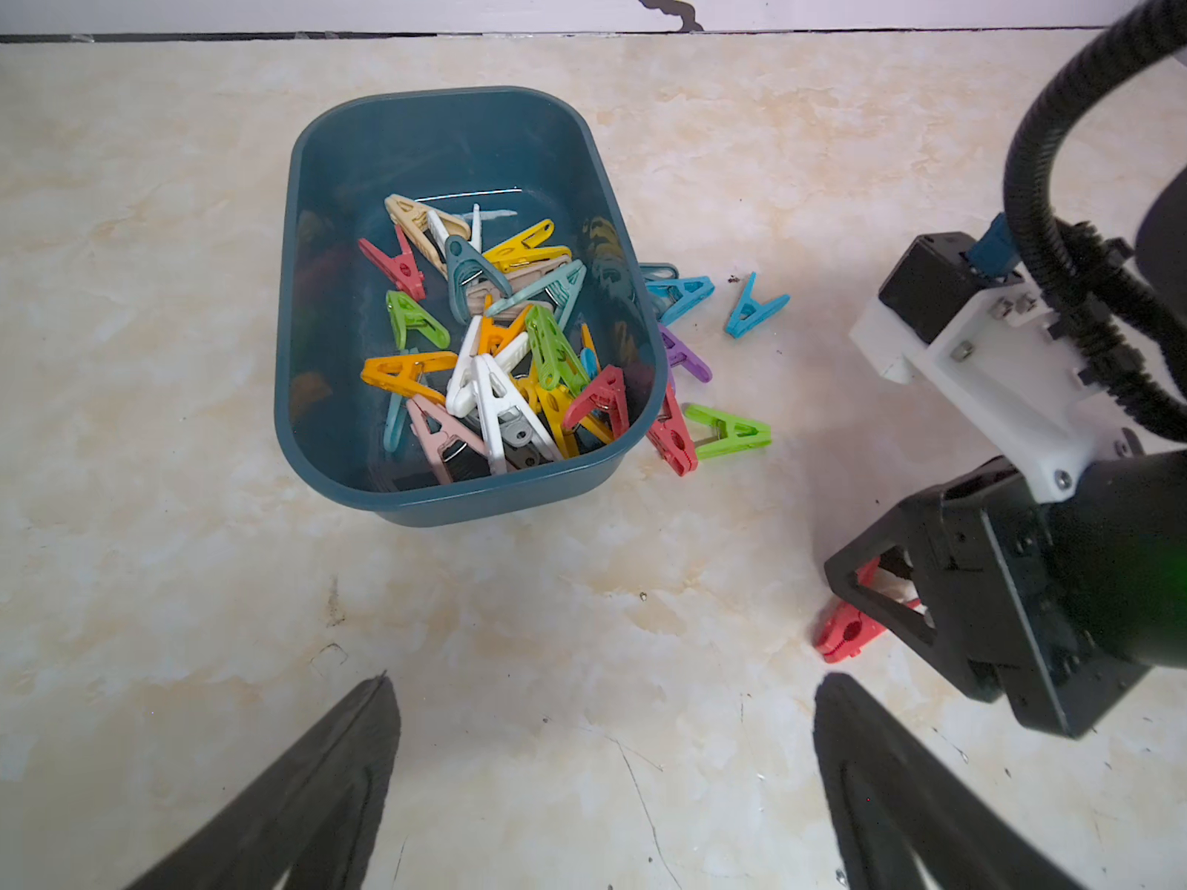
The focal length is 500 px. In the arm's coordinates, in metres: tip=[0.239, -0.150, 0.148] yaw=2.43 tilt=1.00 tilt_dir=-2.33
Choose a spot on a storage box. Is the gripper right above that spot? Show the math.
Storage box: pixel (466, 493)
Where the gripper would land: (574, 728)
Offset right in the image ≈ -0.044 m
Offset up in the image ≈ 0.071 m
Image right, in the arm's axes = (cos(yaw), sin(yaw)) = (cos(2.43), sin(2.43)) = (-0.757, 0.653)
Image up, in the arm's axes = (-sin(yaw), cos(yaw)) = (-0.653, -0.757)
Move = offset right × image right + offset up × image up = -0.044 × (-0.757, 0.653) + 0.071 × (-0.653, -0.757) = (-0.013, -0.082) m
Goal = tip + move = (0.239, -0.150) + (-0.013, -0.082) = (0.226, -0.232) m
Length of the move = √((-0.013)² + (-0.082)²) = 0.083 m
Lined up (within 0.02 m)? 0.083 ≥ 0.02, so no
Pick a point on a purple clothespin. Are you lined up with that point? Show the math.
Purple clothespin: pixel (686, 359)
Where the gripper would land: (574, 728)
Offset right in the image ≈ 0.062 m
Offset up in the image ≈ 0.178 m
Image right, in the arm's axes = (cos(yaw), sin(yaw)) = (cos(2.43), sin(2.43)) = (-0.757, 0.653)
Image up, in the arm's axes = (-sin(yaw), cos(yaw)) = (-0.653, -0.757)
Move = offset right × image right + offset up × image up = 0.062 × (-0.757, 0.653) + 0.178 × (-0.653, -0.757) = (-0.163, -0.094) m
Goal = tip + move = (0.239, -0.150) + (-0.163, -0.094) = (0.076, -0.244) m
Length of the move = √((-0.163)² + (-0.094)²) = 0.188 m
Lined up (within 0.02 m)? 0.188 ≥ 0.02, so no
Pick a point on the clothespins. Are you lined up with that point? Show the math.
Clothespins: pixel (489, 363)
Where the gripper would land: (574, 728)
Offset right in the image ≈ -0.045 m
Offset up in the image ≈ 0.143 m
Image right, in the arm's axes = (cos(yaw), sin(yaw)) = (cos(2.43), sin(2.43)) = (-0.757, 0.653)
Image up, in the arm's axes = (-sin(yaw), cos(yaw)) = (-0.653, -0.757)
Move = offset right × image right + offset up × image up = -0.045 × (-0.757, 0.653) + 0.143 × (-0.653, -0.757) = (-0.059, -0.138) m
Goal = tip + move = (0.239, -0.150) + (-0.059, -0.138) = (0.180, -0.288) m
Length of the move = √((-0.059)² + (-0.138)²) = 0.150 m
Lined up (within 0.02 m)? 0.150 ≥ 0.02, so no
